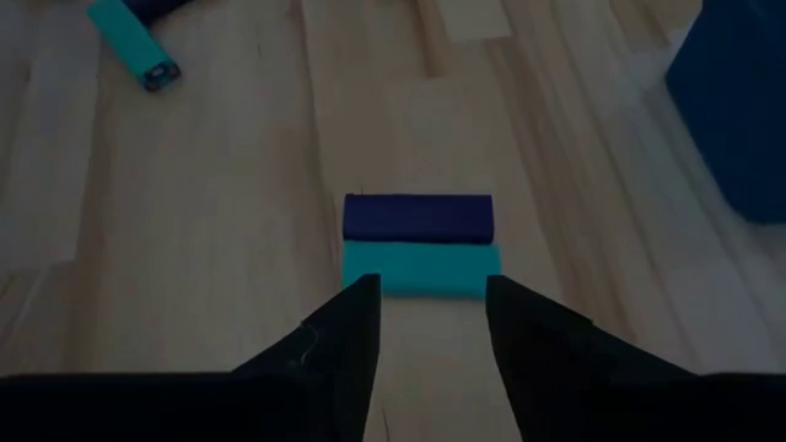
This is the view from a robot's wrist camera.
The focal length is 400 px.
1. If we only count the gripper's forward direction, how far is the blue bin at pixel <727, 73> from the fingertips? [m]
0.114 metres
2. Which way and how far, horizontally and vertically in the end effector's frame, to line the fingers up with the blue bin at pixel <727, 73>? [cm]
15.4 centimetres to the right / 5.6 centimetres up
